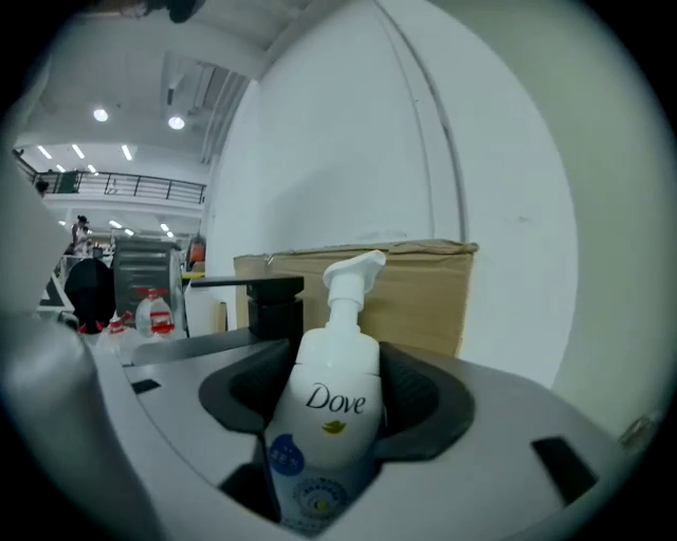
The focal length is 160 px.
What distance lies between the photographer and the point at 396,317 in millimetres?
126

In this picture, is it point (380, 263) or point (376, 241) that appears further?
point (376, 241)

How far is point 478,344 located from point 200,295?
3.942 feet

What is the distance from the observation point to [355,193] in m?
0.202

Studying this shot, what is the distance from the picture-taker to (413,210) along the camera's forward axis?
5.96 inches

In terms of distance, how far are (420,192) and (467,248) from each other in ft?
0.272

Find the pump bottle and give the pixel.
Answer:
(326,417)

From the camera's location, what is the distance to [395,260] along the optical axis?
128 mm

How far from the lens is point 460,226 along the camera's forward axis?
0.109m

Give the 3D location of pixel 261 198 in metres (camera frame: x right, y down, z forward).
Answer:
(-0.226, -0.209, 0.439)

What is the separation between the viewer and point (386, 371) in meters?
0.075

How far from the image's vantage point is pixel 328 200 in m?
0.238

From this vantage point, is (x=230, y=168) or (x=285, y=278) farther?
(x=230, y=168)

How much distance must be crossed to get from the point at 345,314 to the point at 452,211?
0.410 feet

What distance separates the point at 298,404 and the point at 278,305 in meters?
0.089

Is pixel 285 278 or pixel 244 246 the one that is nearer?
pixel 285 278

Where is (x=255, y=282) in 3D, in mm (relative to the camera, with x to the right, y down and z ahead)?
(-67, 13, 123)

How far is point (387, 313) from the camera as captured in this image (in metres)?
0.132
